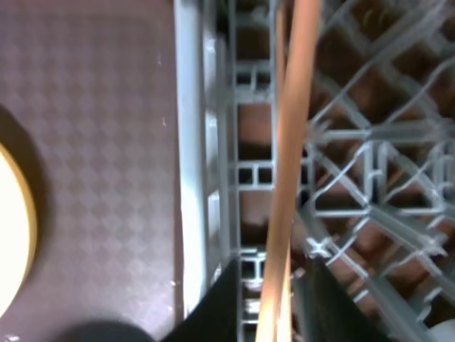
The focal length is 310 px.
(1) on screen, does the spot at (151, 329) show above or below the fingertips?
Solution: below
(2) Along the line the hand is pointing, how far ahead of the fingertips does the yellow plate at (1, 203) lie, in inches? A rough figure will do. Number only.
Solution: 5
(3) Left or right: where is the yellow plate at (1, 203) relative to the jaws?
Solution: left
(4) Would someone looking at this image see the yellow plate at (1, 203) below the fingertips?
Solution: no
